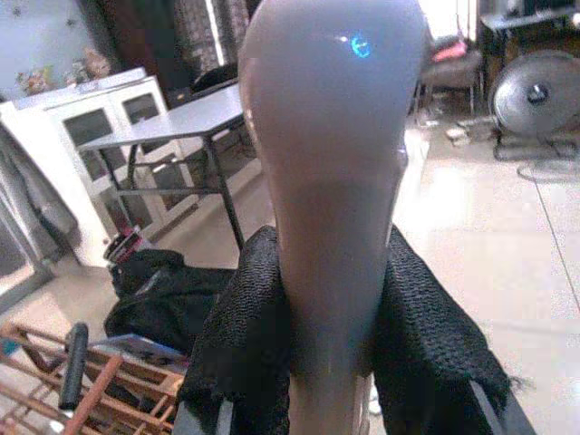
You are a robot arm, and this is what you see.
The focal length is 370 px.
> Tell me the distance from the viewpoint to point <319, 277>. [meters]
0.062 meters
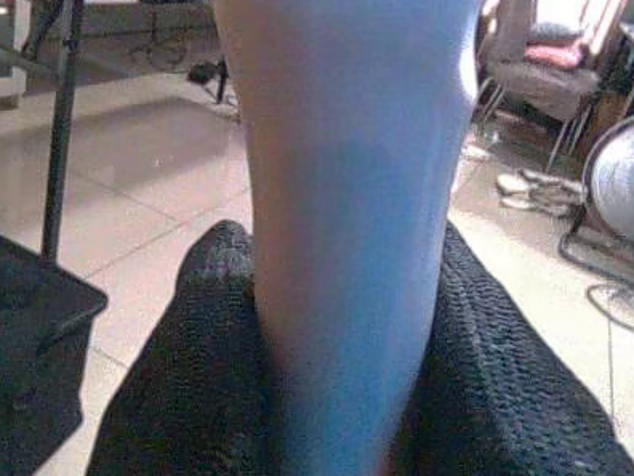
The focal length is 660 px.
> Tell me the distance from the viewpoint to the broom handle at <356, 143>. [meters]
0.060 meters
